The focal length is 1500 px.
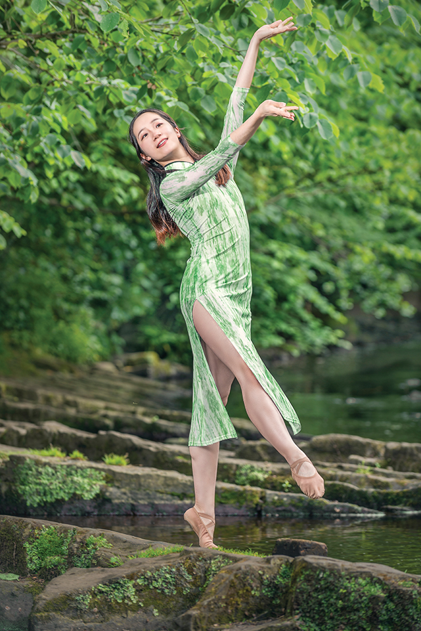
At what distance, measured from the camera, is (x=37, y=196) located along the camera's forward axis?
1495 cm

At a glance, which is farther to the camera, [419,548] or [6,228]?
[6,228]

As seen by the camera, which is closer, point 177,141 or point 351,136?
point 177,141

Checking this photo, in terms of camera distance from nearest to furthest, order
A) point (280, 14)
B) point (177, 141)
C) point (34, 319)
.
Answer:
point (177, 141)
point (280, 14)
point (34, 319)

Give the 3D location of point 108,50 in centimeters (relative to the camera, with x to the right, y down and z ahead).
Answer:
(-83, -217, 1230)

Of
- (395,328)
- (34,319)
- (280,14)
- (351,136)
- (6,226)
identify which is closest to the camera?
(280,14)

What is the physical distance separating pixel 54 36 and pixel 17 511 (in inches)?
160

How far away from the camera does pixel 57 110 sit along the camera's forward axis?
14.9 m

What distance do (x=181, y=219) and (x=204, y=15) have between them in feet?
8.65

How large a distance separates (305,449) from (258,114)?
897 centimetres

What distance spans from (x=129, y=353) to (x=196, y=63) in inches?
1799

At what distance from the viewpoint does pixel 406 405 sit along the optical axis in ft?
95.0

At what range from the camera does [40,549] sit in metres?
8.65

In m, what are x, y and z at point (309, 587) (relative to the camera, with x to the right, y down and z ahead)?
(0.44, 1.22, 6.74)

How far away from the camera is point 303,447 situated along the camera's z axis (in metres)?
16.0

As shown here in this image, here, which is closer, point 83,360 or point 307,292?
point 307,292

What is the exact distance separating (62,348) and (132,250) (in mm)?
13734

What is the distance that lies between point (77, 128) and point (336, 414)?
328 inches

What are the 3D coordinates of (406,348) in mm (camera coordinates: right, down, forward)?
(7893, 1333, 60437)

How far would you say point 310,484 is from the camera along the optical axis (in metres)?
7.47

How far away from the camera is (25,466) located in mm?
12484

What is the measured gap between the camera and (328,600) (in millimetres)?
6707

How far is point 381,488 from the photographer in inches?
515
